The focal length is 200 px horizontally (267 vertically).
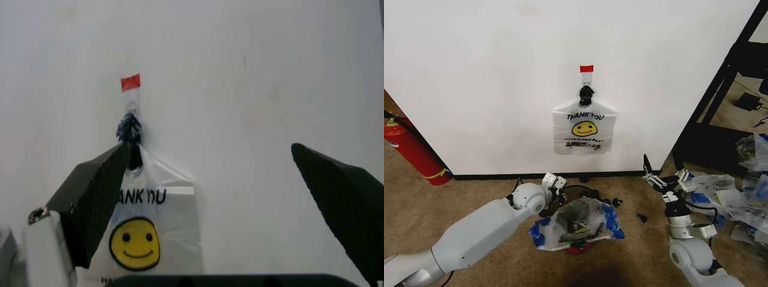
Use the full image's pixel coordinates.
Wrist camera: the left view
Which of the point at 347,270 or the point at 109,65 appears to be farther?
the point at 109,65

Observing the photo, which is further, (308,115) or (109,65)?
(109,65)

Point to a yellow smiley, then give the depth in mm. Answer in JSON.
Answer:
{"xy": [135, 241], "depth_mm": 440}

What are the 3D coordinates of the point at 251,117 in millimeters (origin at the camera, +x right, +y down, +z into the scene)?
(127, -42, 402)

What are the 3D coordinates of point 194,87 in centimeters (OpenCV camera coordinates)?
(1.0, -9.5, 43.3)

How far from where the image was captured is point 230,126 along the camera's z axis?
41.1cm

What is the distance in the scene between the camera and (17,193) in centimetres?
53.8

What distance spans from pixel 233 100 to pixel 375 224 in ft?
1.163

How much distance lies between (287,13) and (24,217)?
756mm

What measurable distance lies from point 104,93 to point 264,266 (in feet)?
1.536

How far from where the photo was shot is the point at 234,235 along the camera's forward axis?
0.400 m

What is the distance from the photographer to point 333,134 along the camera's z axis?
366 mm

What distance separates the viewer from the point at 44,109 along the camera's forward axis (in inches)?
20.83

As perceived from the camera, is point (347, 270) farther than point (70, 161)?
No

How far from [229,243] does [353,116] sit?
0.299 meters

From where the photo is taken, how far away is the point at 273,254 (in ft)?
1.252

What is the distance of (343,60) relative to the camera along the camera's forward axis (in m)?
0.367

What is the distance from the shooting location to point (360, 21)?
362 millimetres
